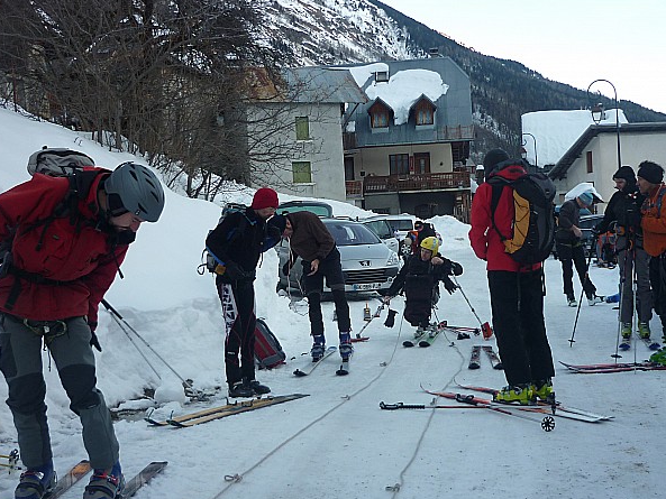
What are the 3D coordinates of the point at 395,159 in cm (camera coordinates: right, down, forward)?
(467, -666, 5673)

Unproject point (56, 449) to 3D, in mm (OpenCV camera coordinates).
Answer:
(-1906, 1381, 5357)

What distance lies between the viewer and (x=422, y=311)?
10.3 metres

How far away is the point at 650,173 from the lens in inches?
304

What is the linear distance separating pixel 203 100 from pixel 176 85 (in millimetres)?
838

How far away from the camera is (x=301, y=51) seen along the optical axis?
2630 centimetres

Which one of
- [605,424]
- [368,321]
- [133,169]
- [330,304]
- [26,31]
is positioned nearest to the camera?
[133,169]

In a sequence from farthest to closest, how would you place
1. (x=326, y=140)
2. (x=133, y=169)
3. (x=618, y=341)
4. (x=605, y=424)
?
(x=326, y=140), (x=618, y=341), (x=605, y=424), (x=133, y=169)

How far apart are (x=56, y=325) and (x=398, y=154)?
5352cm

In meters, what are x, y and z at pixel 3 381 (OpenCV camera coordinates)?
(-2.46, 0.99, 5.82)

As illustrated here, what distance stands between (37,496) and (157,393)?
8.93ft

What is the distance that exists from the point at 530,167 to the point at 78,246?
4311 mm

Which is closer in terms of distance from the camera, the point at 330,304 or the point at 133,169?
the point at 133,169

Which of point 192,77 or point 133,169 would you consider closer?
point 133,169

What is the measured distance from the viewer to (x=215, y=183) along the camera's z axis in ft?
76.4

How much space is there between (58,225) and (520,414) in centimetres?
362

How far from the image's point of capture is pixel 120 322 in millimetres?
7613

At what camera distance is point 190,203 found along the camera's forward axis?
14.7 meters

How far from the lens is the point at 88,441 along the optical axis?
4.15m

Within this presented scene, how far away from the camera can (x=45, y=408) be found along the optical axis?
14.1ft

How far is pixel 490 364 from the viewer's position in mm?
8144

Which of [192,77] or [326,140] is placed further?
[326,140]

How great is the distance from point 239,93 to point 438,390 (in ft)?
53.8
